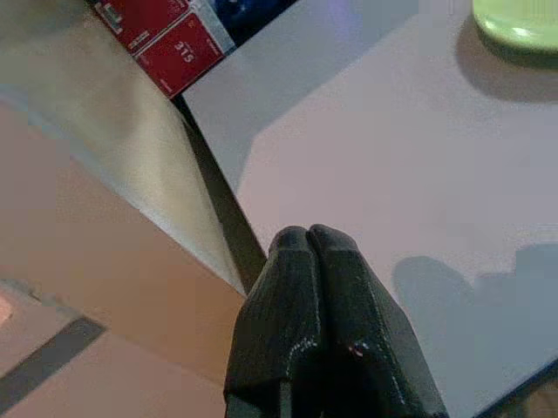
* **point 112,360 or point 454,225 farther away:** Point 112,360
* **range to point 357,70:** 0.40 metres
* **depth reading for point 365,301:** 0.07 metres
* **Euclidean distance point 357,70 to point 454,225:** 0.25 metres
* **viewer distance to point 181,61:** 0.74 metres
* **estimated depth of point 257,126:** 0.45 metres
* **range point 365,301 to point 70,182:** 0.20 metres
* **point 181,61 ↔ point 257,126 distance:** 0.41 metres
